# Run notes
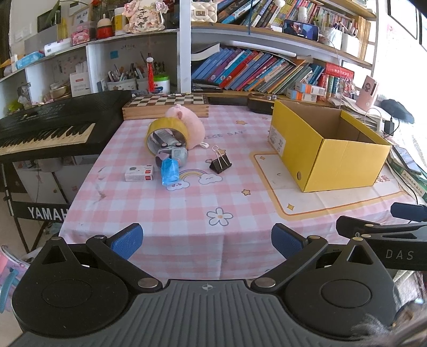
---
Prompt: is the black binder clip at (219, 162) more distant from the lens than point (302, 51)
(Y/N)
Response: N

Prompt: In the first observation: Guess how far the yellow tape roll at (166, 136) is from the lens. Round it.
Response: 0.42 m

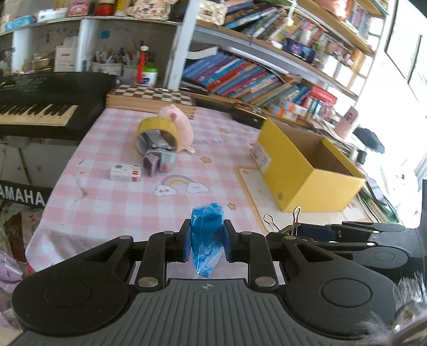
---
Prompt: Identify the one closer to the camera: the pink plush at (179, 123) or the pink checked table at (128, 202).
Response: The pink checked table

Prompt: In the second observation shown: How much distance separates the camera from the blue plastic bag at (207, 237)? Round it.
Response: 0.13 m

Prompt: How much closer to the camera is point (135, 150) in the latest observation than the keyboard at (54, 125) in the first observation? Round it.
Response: 0.14 m

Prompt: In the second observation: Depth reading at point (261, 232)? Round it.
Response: 0.33 m

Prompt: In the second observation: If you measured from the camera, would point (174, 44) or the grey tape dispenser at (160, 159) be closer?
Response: The grey tape dispenser at (160, 159)

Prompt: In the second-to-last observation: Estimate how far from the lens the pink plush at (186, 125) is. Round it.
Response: 0.43 m

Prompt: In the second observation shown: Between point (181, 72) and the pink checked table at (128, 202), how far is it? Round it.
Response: 0.55 m

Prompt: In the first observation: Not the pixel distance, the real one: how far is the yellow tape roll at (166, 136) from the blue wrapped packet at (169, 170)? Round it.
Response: 0.11 m

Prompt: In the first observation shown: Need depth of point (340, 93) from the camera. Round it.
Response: 0.75 m

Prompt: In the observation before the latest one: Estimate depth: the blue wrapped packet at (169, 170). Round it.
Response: 0.35 m

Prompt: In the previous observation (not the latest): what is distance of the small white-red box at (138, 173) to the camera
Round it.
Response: 0.37 m

